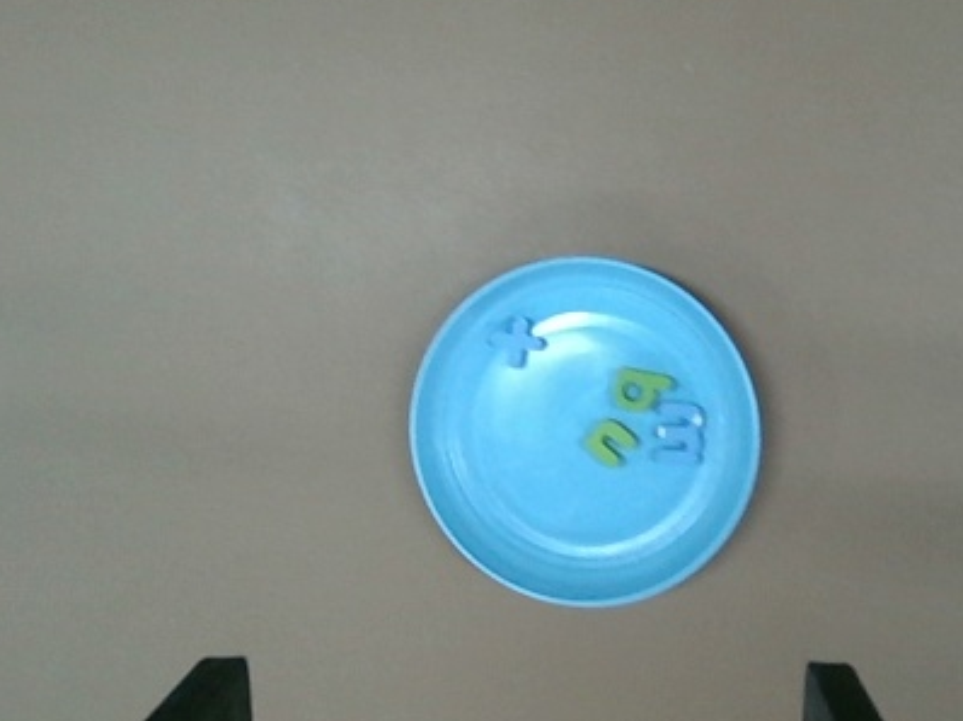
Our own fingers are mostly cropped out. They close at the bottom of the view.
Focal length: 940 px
From the current fingertip position, the blue cross @ 511,339 is reached by moving 34 mm to the left, 41 mm up and 389 mm forward.
Projected onto the approach axis, the distance from the fingertips to the blue plate @ 586,422 comes to 385 mm.
In the left-right direction, the blue plate @ 586,422 is displaced from the claw by 10 mm to the right.
